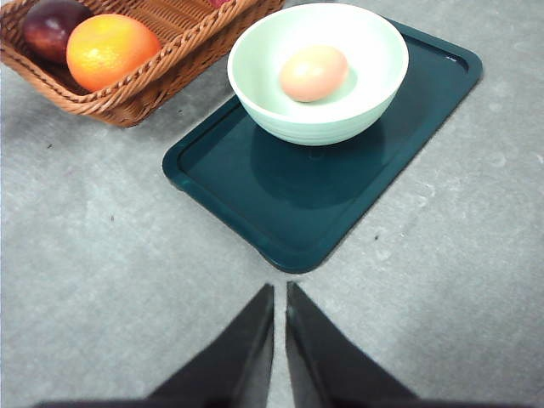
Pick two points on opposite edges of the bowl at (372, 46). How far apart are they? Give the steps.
Physical size ≈ 13.4 cm
Edges: (245, 108), (398, 32)
Apparent size = √((398 - 245)² + (108 - 32)²) = 171 px
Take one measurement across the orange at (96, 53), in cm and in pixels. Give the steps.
Physical size ≈ 7.3 cm
Edges: (70, 73), (139, 22)
Apparent size = √((139 - 70)² + (73 - 22)²) = 86 px
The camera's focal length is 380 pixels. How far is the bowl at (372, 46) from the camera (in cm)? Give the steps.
Distance = focal length · physical size / apparent size = 380 · 13.4 / 171 = 29.8 cm
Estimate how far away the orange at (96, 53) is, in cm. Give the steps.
Distance = focal length · physical size / apparent size = 380 · 7.3 / 86 = 32.3 cm
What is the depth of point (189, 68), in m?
0.365
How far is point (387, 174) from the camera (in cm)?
29.7
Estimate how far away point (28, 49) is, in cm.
38.1
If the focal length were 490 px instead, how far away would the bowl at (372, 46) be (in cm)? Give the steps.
Distance = focal length · physical size / apparent size = 490 · 13.4 / 171 = 38.4 cm
